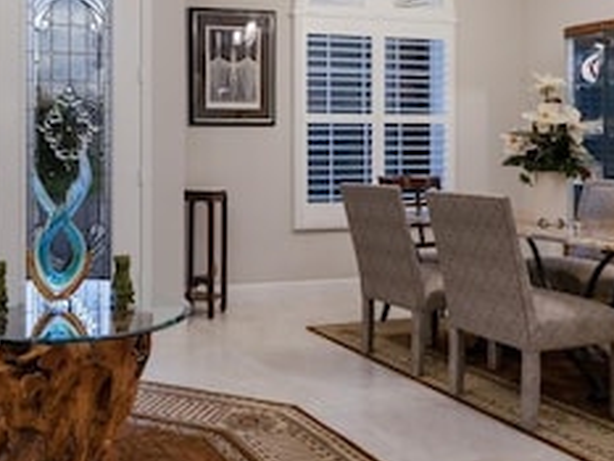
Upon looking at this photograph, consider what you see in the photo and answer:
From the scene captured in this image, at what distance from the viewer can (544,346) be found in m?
3.70

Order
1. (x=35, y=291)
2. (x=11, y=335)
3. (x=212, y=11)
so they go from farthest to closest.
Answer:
1. (x=212, y=11)
2. (x=35, y=291)
3. (x=11, y=335)

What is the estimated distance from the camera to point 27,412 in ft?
8.37

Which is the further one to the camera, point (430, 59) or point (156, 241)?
point (430, 59)

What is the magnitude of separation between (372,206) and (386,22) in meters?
2.55

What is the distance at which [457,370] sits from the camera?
13.6ft

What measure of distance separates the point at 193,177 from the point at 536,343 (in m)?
2.86

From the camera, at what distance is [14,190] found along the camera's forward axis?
4522mm

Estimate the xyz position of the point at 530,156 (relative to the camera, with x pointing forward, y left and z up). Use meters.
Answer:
(4.44, -1.08, 0.39)

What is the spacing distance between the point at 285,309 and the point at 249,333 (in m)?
0.72

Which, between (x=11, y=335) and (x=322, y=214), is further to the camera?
(x=322, y=214)

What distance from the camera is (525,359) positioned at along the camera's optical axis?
376 centimetres

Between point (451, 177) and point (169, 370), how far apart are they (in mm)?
3395

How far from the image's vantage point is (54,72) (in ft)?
15.1

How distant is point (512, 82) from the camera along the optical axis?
7.11 m

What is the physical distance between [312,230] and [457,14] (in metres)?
2.13

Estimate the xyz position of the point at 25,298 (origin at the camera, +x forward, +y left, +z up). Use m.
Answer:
(3.09, 1.09, -0.27)

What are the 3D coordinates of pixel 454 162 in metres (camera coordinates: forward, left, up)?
(6.90, -1.12, 0.57)

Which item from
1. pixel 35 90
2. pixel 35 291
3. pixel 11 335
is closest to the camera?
pixel 11 335

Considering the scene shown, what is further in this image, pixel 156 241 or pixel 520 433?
pixel 156 241

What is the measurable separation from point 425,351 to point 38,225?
225 centimetres

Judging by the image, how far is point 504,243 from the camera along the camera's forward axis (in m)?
3.66

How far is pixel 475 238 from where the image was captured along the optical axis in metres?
3.78
